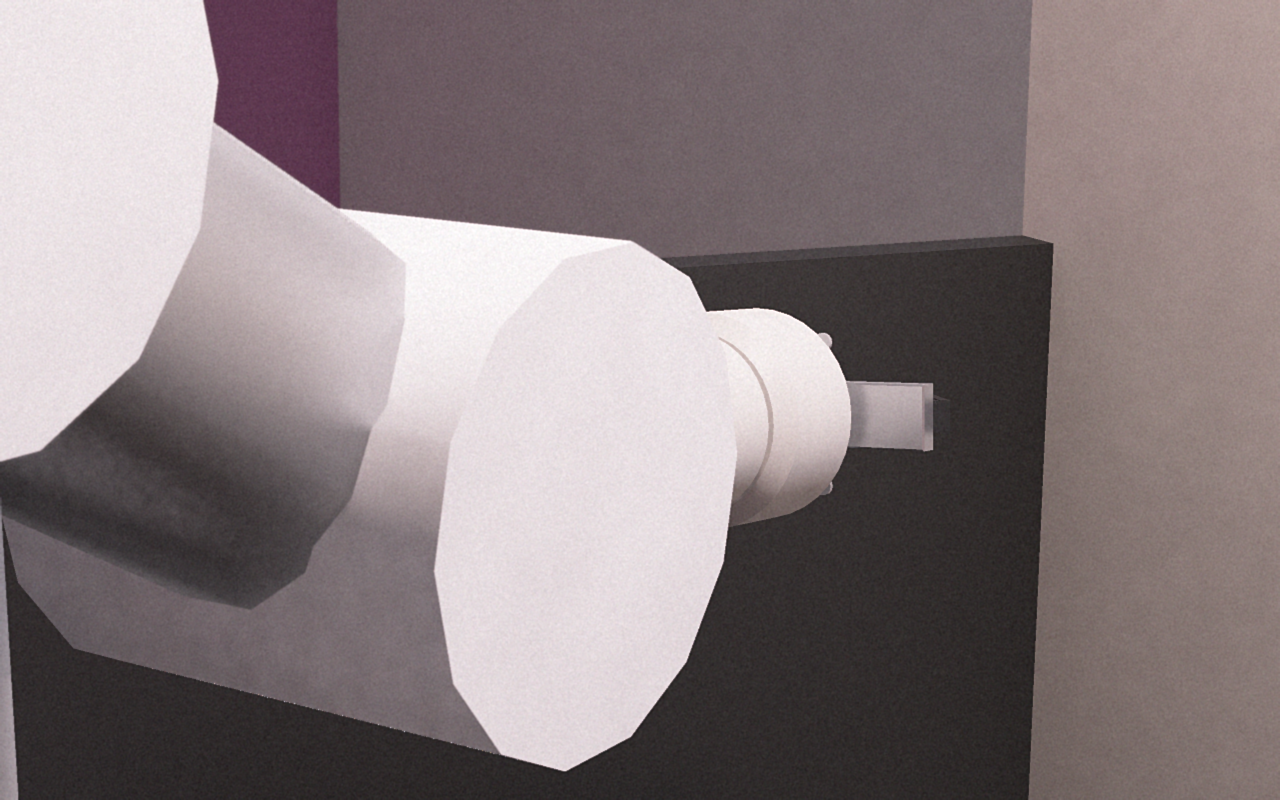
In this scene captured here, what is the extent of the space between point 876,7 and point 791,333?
10.011ft

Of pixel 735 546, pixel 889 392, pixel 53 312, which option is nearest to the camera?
pixel 53 312

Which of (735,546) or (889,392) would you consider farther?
(735,546)

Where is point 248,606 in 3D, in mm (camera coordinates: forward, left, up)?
(501, 77, -41)

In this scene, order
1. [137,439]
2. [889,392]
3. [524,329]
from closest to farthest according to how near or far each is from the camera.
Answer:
[137,439]
[524,329]
[889,392]

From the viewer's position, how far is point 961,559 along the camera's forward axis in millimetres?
905

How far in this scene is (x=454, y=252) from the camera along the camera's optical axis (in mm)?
504

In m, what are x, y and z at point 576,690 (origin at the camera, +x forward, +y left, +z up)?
(0.515, 0.013, -0.059)

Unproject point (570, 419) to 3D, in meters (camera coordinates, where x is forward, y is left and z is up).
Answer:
(0.501, 0.014, -0.004)

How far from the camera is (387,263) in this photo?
0.496 metres

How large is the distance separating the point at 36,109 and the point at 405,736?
0.476m

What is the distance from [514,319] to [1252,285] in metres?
0.382

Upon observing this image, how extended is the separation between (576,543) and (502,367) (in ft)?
0.154

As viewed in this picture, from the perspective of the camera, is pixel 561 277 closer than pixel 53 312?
No

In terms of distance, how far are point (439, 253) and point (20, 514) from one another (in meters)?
0.098

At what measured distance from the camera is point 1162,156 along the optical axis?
0.833 m

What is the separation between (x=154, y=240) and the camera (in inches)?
15.82

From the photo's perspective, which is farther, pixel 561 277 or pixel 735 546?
pixel 735 546

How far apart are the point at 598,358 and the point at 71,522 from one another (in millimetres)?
110

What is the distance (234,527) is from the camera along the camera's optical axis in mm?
469

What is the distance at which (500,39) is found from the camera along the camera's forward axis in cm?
421.3

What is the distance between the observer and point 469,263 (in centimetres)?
49.9

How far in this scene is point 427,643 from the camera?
479 mm
